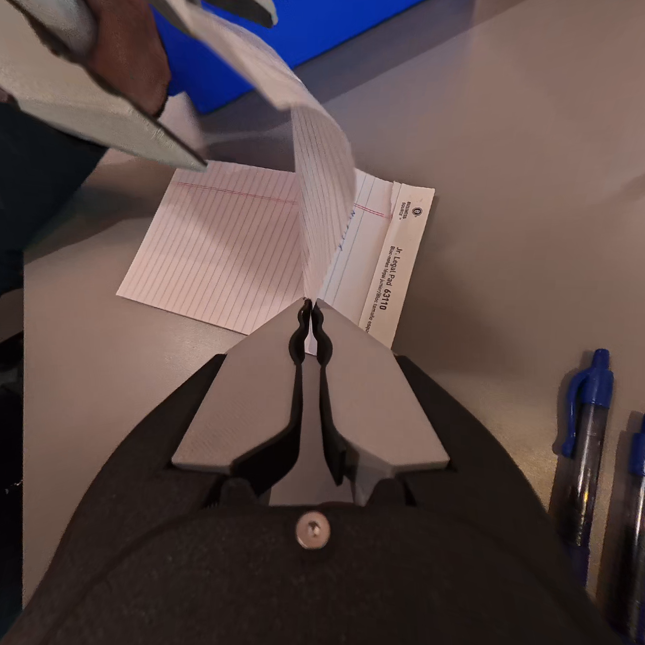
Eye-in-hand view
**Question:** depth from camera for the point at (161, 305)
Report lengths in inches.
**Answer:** 8.3 inches.

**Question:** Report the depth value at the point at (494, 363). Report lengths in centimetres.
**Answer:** 16.2 centimetres.

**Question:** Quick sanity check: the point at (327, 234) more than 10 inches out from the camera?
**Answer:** No.

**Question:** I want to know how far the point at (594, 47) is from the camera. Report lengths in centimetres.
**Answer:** 21.5 centimetres.

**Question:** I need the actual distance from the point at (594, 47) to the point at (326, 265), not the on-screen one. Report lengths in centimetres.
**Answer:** 25.5 centimetres.

